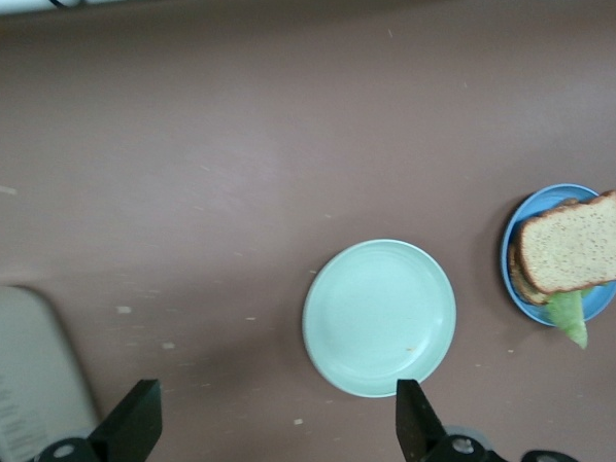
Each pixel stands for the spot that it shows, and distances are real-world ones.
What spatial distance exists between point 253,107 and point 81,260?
0.876 ft

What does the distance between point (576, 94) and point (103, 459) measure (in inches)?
27.51

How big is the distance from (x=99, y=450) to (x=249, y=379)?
397mm

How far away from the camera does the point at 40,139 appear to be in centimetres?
43.6

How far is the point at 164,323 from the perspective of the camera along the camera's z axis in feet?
1.528

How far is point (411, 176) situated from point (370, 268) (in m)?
0.134

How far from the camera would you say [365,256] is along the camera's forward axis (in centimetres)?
50.6

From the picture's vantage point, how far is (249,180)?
0.485 m

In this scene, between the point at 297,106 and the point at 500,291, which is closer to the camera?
the point at 297,106

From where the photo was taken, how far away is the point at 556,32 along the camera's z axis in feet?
1.870

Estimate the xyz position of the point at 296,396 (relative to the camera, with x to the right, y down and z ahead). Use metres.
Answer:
(-0.015, 0.210, 0.500)

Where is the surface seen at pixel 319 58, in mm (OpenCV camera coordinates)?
(15, -216, 501)

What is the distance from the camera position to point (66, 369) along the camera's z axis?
1.336 ft

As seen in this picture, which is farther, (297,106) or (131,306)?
(297,106)

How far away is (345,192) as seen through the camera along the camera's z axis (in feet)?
1.674

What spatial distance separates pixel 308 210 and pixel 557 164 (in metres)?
0.375

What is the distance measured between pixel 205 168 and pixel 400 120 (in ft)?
0.843

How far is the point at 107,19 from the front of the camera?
44.9cm

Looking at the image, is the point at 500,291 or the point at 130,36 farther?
the point at 500,291

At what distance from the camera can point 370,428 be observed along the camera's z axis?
52.1cm

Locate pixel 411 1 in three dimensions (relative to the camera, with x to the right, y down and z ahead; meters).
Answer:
(0.136, -0.301, 0.525)
